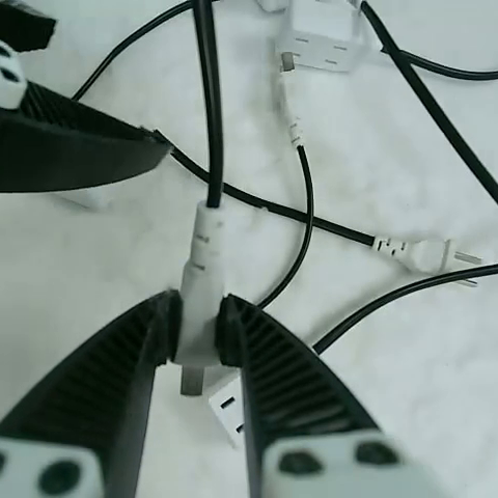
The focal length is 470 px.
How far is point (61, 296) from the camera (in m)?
0.229
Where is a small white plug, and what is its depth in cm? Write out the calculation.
Pixel: (432, 256)
Endpoints: (387, 255), (480, 259)
Size in the image = √((480 − 387)² + (259 − 255)²) = 93 px
True size ≈ 4.6 cm
Depth = focal length × true size / size in the image = 470 × 4.6 / 93 = 23.2 cm
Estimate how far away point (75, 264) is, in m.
0.234
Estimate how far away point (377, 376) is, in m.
0.225
